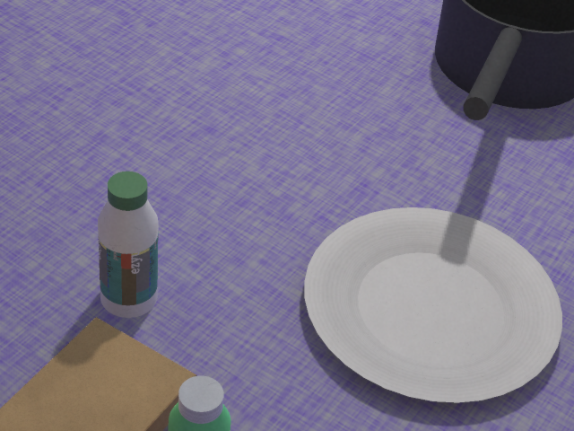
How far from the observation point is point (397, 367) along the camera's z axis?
0.931 meters

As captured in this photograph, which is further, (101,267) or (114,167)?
(114,167)

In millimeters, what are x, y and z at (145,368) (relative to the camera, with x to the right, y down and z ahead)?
(-107, 115, 891)

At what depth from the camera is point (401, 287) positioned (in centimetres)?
100.2

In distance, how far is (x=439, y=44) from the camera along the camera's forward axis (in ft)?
4.039

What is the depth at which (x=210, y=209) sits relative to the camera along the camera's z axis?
105.6 centimetres

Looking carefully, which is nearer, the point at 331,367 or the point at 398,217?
the point at 331,367

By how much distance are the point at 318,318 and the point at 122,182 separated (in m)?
0.197

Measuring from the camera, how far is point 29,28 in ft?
4.029

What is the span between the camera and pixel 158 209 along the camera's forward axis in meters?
1.051

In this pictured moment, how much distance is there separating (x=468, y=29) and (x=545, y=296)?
1.013 feet

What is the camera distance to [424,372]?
931mm

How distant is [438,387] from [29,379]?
316 millimetres

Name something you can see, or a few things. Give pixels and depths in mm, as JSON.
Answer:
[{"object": "bottle", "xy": [127, 247], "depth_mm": 901}]

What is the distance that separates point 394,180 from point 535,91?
193mm

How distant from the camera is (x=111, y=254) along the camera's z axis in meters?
0.910

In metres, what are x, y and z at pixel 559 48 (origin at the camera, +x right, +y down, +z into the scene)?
(0.265, -0.163, 1.148)

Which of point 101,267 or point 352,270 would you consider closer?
point 101,267
